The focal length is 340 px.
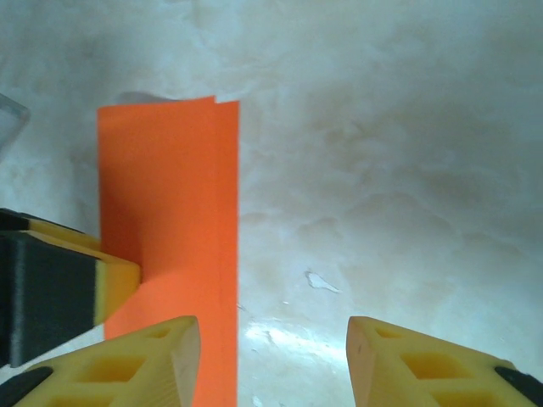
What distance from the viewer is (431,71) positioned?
130 mm

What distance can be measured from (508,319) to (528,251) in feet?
0.09

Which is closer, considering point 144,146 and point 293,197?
point 293,197

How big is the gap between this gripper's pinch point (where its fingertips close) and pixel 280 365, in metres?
0.09

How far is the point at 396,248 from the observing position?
0.14 meters

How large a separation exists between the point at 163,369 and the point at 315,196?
107mm

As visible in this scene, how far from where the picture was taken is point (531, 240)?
11.6cm

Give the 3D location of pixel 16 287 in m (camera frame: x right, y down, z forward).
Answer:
(-0.113, 0.035, 0.146)

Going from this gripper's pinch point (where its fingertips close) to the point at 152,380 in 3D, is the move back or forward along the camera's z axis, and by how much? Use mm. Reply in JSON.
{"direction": "back", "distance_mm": 33}

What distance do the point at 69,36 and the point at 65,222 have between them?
0.14m

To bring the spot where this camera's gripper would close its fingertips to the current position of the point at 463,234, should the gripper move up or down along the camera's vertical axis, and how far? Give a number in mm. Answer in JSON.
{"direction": "up", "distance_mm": 25}

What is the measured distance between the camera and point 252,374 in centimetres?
17.9

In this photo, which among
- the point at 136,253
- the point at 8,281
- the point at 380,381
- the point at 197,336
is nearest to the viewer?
the point at 380,381

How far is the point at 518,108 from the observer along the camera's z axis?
0.12m

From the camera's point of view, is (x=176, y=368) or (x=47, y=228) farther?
(x=47, y=228)

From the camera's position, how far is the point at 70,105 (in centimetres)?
25.1

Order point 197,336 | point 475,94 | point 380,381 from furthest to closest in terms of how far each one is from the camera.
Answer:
point 475,94
point 197,336
point 380,381

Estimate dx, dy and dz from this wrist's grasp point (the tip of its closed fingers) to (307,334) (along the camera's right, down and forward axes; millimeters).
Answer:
(17, 27, 68)

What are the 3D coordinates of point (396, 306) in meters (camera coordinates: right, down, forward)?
(0.053, 0.042, 0.140)

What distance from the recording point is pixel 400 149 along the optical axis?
0.14 metres

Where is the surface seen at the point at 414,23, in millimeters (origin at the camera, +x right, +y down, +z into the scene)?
(57, -73, 132)

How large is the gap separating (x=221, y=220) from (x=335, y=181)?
0.222ft

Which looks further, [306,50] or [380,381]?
[306,50]

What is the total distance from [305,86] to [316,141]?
0.088 ft

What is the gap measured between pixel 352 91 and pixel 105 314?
164 millimetres

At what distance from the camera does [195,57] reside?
188mm

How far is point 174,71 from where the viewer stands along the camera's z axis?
7.73 inches
